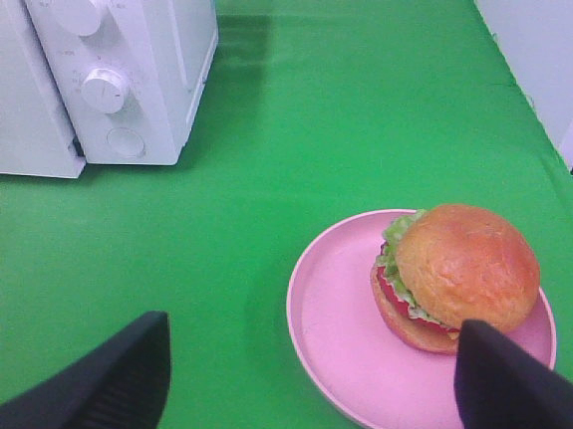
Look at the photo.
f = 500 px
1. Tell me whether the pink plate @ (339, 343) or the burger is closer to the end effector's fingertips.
The burger, it's closer.
